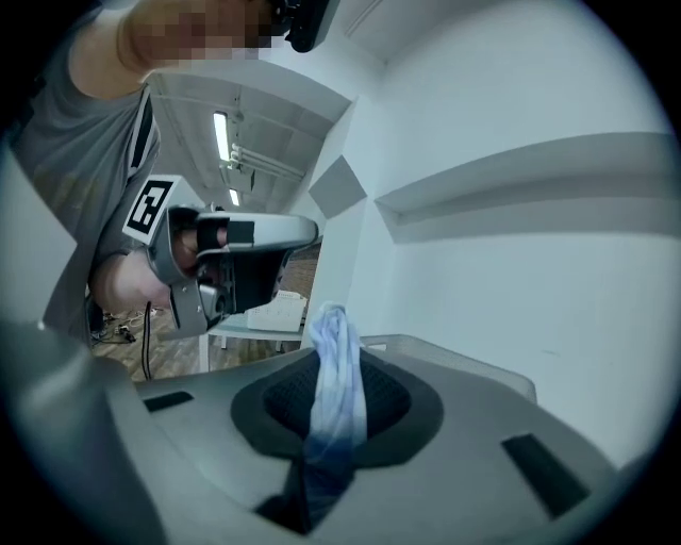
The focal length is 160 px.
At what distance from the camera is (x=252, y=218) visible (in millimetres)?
116

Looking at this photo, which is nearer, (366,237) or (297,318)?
(366,237)

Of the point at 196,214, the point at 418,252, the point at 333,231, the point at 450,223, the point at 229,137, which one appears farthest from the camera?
the point at 229,137

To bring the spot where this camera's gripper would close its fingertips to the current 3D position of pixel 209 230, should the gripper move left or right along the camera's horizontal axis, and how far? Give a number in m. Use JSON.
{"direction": "left", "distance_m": 0.102}

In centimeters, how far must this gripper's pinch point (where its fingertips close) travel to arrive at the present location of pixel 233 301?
11.8

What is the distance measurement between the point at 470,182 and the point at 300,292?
5.334ft

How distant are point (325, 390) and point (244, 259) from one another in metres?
0.14

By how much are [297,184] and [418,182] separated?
2.87 meters

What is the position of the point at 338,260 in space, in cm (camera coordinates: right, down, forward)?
(-0.6, -4.7, 70.1)

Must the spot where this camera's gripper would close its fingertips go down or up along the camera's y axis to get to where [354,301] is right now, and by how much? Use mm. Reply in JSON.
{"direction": "down", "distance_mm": 62}

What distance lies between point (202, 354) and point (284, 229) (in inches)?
37.44

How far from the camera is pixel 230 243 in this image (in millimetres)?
110

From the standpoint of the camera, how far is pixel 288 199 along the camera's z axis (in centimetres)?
325.4

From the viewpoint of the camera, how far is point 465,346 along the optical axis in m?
0.37

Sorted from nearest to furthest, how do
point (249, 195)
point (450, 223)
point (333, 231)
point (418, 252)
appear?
point (450, 223) < point (418, 252) < point (333, 231) < point (249, 195)

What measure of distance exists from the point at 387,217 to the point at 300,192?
205.9 cm

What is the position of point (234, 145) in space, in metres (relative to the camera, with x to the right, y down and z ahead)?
(-1.584, -1.887, 1.782)

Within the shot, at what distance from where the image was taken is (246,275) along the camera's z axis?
0.15 metres

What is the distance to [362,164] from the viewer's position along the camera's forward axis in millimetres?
586

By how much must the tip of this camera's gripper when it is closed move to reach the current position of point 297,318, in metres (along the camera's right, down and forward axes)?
(-0.246, 0.231, 0.805)

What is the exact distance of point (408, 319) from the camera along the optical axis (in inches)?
22.22

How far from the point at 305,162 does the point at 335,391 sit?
312.0 centimetres

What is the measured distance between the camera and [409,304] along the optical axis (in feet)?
1.89

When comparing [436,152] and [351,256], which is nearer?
[436,152]

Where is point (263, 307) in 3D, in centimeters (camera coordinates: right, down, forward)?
(-41.4, 19.6, 80.6)

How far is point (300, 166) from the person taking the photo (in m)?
2.56

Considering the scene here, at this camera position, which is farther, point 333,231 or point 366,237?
point 333,231
